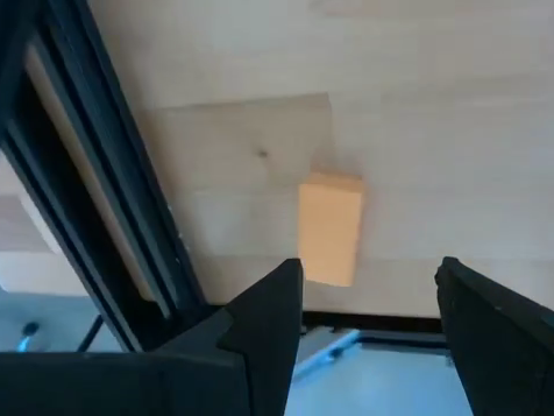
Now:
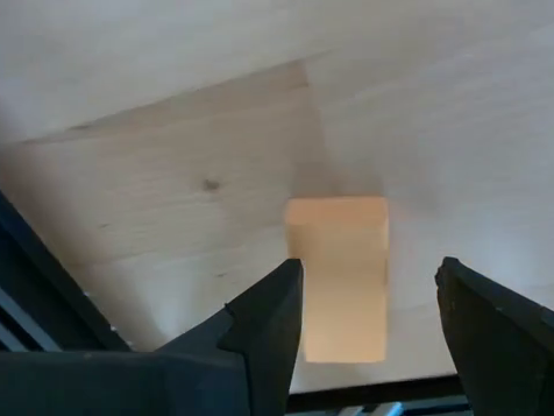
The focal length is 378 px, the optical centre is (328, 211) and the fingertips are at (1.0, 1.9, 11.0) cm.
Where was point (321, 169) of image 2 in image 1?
[331, 154]
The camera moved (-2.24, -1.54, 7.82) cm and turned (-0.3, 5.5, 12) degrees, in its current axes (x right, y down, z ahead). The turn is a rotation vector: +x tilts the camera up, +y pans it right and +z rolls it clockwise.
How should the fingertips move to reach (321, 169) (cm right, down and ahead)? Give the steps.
In image 1: (331, 154)
Lens distortion: small
Corrected for the turn = (331, 154) rotated by (0.3, -5.5, -12) degrees = (283, 156)
Shift in x = 283 - 321 = -38 px
Pixels from centre = 283 - 328 = -45 px
Depth = (focal length × move right - pixels from centre × move ahead) / shift = (378 × (-2.24) - (-45) × 7.82) / (-38) = (-846.72 - (-351.9)) / (-38) = -494.82 / (-38) = 13.0 cm
Right of the camera = (x - centre x) × depth / focal length = (321 - 328) × 13.0 / 378 = -0.2 cm
Down from the camera = (y - centre y) × depth / focal length = (169 - 211) × 13.0 / 378 = -1.4 cm
Offset = (right, down, depth) - fingertips = (-0.2, -1.4, 13.0) - (1.0, 1.9, 11.0) = (-1.2, -3.3, 2.0) cm
Between the fingers? no
